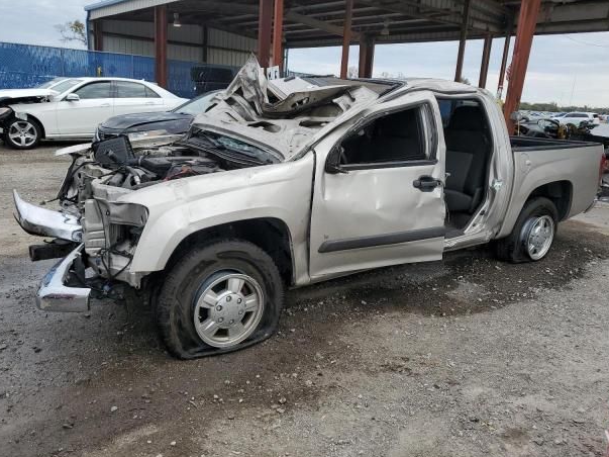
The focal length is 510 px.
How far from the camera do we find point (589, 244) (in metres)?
6.17

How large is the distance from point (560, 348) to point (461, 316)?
720mm

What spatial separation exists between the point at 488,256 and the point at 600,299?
3.93ft

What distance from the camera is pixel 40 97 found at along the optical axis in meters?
10.7

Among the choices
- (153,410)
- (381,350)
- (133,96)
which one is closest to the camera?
(153,410)

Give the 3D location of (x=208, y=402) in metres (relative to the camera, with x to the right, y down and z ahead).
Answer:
(-0.52, 0.94, 2.77)

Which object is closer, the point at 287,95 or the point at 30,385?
the point at 30,385

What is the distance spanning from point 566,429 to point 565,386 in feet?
1.47

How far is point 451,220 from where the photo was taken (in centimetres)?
483

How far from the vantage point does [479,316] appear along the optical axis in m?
3.98

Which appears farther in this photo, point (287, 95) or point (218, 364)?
point (287, 95)

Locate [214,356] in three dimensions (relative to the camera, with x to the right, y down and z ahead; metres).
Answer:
(-0.56, 0.80, 3.20)

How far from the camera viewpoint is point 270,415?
270 centimetres

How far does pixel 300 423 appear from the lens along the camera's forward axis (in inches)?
104

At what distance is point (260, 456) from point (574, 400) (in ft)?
5.96

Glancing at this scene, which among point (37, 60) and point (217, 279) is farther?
point (37, 60)

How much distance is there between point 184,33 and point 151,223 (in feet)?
82.1

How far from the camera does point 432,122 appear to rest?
3.87m

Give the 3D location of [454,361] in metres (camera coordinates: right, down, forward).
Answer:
(0.97, 0.86, 3.29)

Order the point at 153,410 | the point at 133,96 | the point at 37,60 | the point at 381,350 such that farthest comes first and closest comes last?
the point at 37,60, the point at 133,96, the point at 381,350, the point at 153,410

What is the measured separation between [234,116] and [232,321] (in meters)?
1.83

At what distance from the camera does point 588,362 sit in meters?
3.34

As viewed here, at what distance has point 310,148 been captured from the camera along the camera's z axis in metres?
3.30
